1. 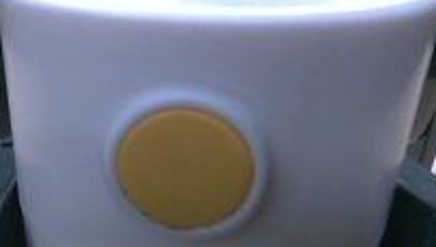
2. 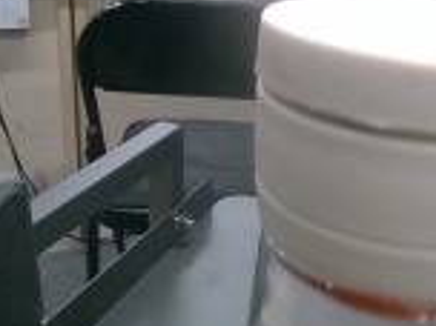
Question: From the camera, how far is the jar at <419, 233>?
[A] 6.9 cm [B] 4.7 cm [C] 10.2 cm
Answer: [C]

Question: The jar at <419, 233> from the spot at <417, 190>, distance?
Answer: 0.8 cm

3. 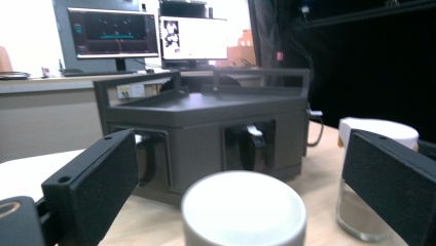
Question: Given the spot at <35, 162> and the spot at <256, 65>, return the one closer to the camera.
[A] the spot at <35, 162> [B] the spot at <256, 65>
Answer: [A]

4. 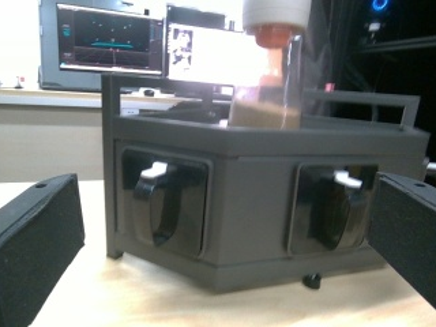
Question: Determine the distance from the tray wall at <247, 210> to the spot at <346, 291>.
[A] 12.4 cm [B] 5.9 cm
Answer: [A]

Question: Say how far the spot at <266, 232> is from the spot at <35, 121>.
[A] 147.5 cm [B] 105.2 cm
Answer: [A]

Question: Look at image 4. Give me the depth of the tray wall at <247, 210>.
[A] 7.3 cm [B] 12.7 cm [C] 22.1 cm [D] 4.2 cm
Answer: [C]

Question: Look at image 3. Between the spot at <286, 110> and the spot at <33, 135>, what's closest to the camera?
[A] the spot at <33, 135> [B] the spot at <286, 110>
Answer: [B]

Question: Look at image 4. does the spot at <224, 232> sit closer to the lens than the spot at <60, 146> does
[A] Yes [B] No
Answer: [A]

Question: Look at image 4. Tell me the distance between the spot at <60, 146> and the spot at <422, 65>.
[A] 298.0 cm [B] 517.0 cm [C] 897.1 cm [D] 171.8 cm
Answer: [D]

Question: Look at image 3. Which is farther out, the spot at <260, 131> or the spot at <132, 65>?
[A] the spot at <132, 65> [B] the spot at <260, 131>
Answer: [A]

